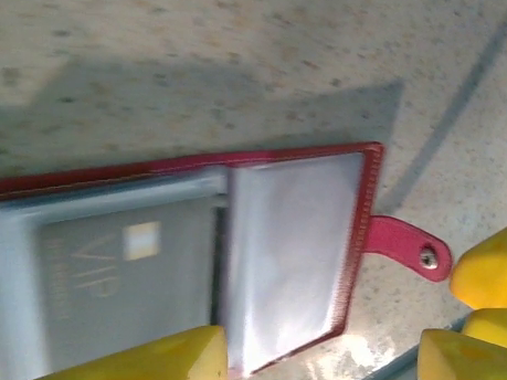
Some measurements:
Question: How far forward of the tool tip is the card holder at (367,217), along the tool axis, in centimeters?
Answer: 10.5

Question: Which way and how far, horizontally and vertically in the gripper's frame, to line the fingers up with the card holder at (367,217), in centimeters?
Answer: right: 2.0 and down: 2.7

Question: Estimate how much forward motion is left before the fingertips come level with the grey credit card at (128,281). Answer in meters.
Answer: 0.030

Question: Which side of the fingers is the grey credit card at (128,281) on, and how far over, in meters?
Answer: left: 0.056

